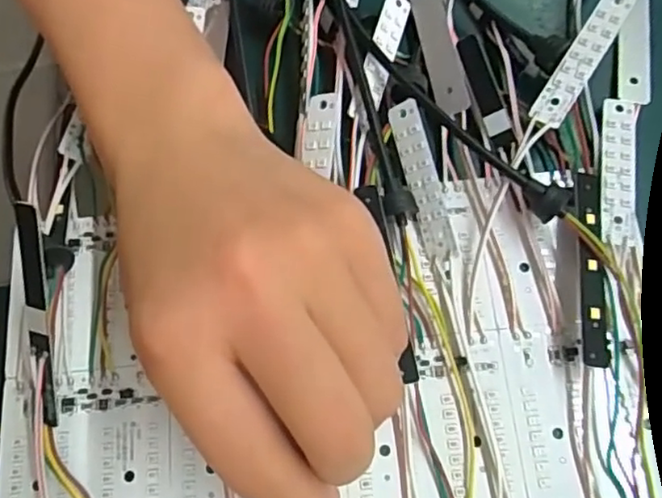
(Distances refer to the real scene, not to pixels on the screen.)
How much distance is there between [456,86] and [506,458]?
13.5 centimetres

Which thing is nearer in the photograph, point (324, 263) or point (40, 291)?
point (324, 263)

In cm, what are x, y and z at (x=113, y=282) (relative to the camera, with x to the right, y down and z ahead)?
(-7.9, 1.2, 22.6)

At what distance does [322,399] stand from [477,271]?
97mm

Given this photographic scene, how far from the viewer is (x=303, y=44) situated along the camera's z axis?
0.258m

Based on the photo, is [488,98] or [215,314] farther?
[488,98]

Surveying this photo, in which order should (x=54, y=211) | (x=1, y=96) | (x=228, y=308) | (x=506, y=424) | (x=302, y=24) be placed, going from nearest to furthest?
(x=228, y=308)
(x=506, y=424)
(x=54, y=211)
(x=302, y=24)
(x=1, y=96)

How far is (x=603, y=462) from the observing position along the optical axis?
0.201 meters

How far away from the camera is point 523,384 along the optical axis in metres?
0.209

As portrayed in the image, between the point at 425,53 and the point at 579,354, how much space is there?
0.127 meters

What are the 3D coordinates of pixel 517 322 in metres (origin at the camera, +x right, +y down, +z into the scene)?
(0.065, 0.026, 0.217)

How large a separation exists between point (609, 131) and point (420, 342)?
0.353ft

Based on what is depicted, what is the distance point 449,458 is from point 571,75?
0.473 ft

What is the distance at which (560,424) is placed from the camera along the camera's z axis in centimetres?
20.5

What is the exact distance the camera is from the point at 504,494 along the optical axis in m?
0.198

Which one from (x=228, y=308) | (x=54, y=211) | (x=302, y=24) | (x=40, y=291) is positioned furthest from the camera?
(x=302, y=24)

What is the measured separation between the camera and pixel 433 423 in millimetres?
208

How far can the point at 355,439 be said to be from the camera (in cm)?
14.6

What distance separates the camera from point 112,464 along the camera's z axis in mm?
206

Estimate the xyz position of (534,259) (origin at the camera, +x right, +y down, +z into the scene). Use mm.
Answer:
(73, 4, 224)

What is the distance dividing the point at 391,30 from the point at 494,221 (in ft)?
0.285

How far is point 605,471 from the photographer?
0.200 meters

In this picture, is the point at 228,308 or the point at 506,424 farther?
the point at 506,424
